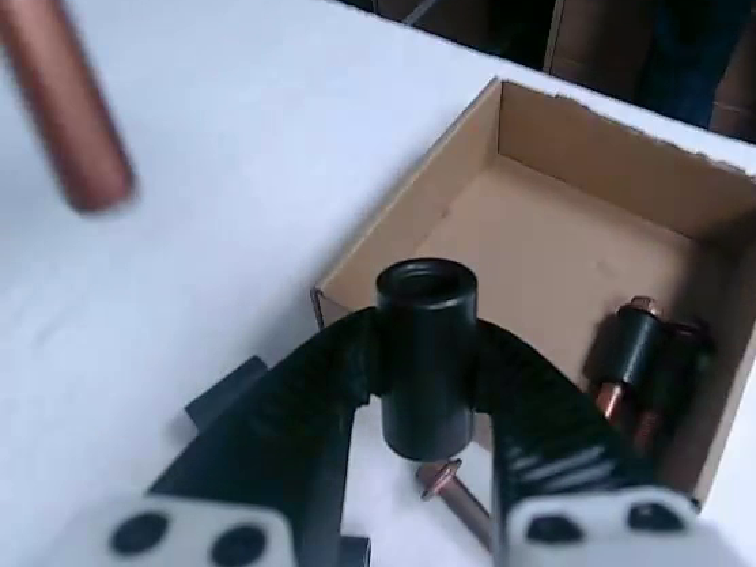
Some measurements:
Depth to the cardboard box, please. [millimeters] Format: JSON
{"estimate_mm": 318}

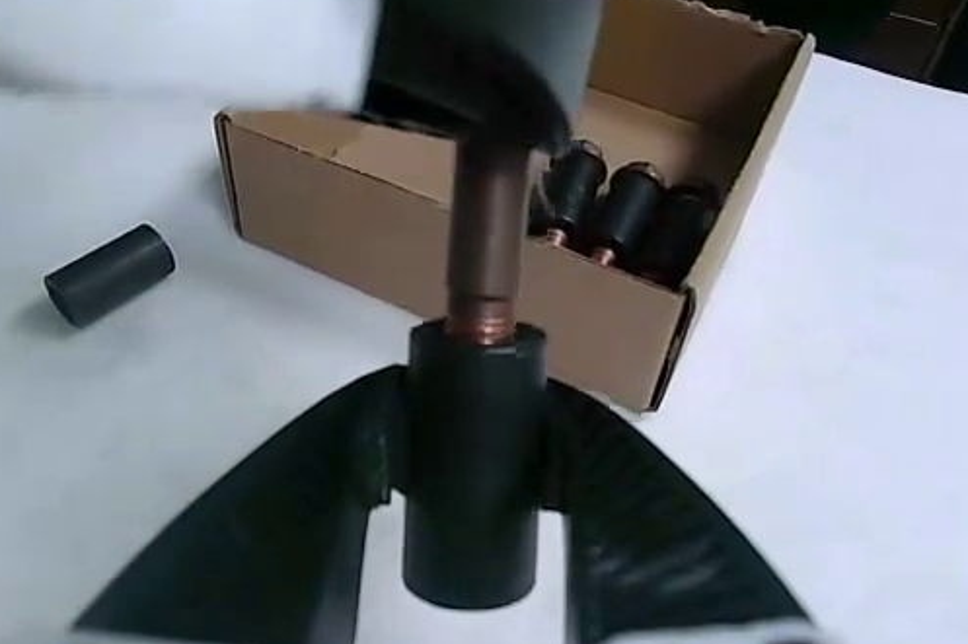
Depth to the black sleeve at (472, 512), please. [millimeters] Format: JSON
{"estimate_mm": 125}

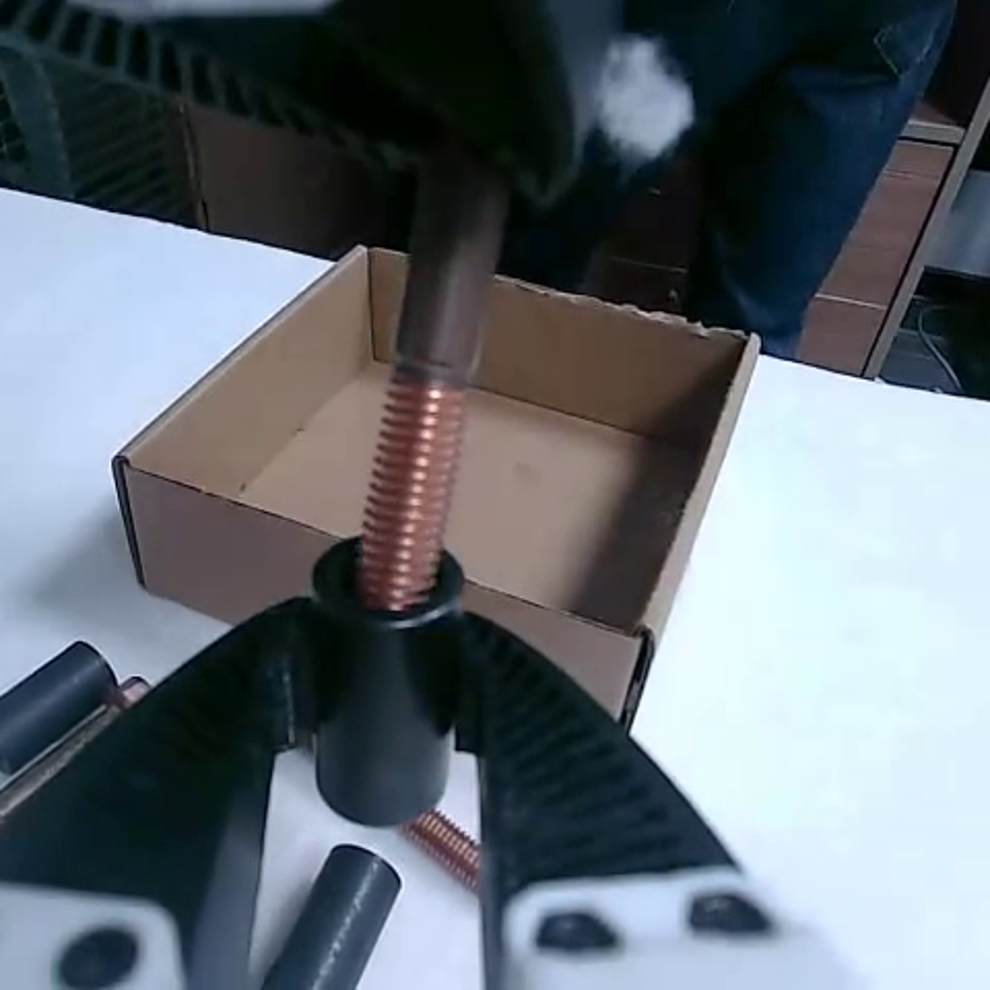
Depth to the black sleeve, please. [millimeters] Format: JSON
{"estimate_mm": 128}

